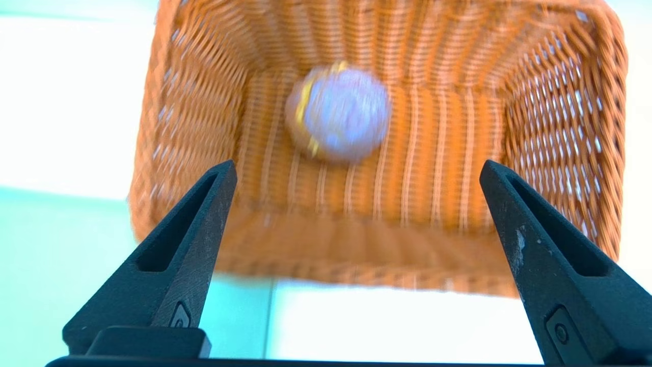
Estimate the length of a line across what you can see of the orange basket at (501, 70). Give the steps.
Physical size ~ 29.1 cm
Opposite edges: (137, 148), (623, 148)
Size in the image = 623 - 137 = 486 px
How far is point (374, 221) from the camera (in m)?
0.272
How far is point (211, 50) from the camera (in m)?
0.247
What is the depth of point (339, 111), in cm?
23.5
